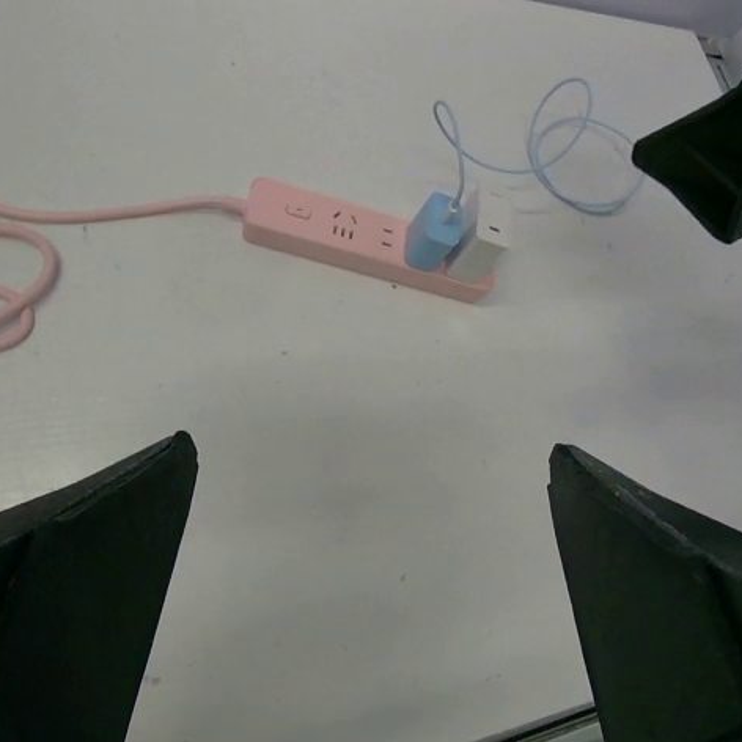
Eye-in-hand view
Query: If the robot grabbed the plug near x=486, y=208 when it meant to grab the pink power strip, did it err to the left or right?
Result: right
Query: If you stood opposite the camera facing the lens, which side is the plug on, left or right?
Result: left
